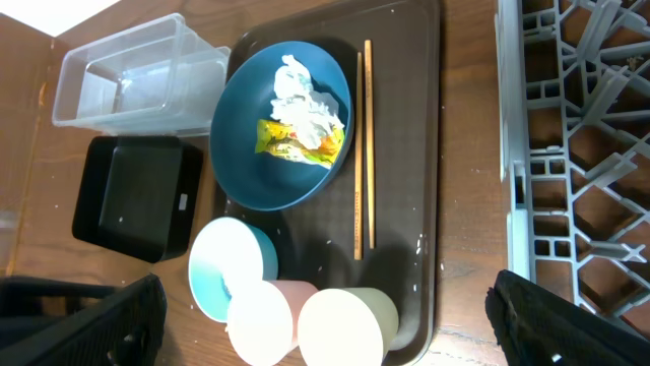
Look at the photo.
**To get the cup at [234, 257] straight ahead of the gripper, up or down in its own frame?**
down

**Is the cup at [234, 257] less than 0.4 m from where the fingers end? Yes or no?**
yes

